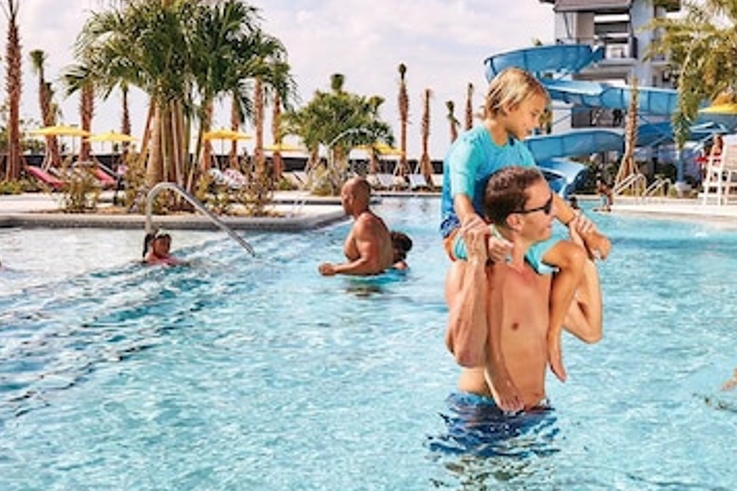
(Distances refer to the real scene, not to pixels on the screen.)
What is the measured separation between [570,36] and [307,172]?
20.5 m

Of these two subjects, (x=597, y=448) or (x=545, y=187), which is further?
(x=597, y=448)

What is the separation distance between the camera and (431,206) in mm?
29258

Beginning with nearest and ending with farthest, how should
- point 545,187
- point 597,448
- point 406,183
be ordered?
point 545,187, point 597,448, point 406,183

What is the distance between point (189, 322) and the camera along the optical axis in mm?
7420

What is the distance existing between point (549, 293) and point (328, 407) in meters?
1.69

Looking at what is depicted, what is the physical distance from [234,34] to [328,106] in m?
25.9

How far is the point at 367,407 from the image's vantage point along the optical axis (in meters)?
4.80

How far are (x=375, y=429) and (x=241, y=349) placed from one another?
225 cm

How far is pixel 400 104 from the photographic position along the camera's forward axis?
50468mm

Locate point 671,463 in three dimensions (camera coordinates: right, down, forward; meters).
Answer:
(1.22, 0.88, 3.80)

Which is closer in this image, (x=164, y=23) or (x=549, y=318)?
(x=549, y=318)

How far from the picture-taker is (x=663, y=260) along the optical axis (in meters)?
12.5

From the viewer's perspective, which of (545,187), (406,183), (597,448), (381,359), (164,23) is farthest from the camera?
(406,183)

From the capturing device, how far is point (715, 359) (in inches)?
238

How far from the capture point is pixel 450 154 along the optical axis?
343 cm

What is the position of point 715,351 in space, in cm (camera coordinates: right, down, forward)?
(236, 73, 634)

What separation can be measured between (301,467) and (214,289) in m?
5.52

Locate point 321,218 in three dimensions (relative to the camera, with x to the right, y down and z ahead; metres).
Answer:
(-0.82, -0.49, 17.33)

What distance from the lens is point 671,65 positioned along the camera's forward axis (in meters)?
28.2

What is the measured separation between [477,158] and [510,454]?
1140 mm

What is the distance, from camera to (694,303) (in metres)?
8.61

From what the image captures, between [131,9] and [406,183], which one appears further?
[406,183]
